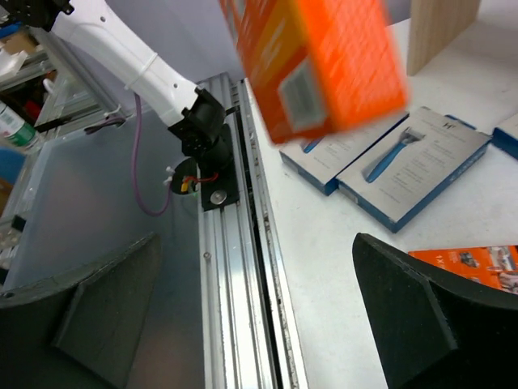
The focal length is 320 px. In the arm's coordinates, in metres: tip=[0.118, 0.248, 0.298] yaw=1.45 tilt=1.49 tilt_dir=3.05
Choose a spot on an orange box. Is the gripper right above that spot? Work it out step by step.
Orange box: pixel (491, 267)
Going straight down, the gripper lands at: (329, 347)
Offset right in the picture ≈ 0.194 m
Offset up in the picture ≈ 0.069 m
Picture right, in the arm's axes = (cos(yaw), sin(yaw)) = (cos(1.45), sin(1.45)) = (0.121, 0.993)
Picture up, in the arm's axes = (-sin(yaw), cos(yaw)) = (-0.993, 0.121)
Move = offset right × picture right + offset up × picture up = 0.194 × (0.121, 0.993) + 0.069 × (-0.993, 0.121) = (-0.045, 0.201) m
Goal = tip + move = (0.118, 0.248) + (-0.045, 0.201) = (0.073, 0.449) m
Length of the move = √((-0.045)² + 0.201²) = 0.206 m
Lined up (within 0.02 m)? 0.206 ≥ 0.02, so no
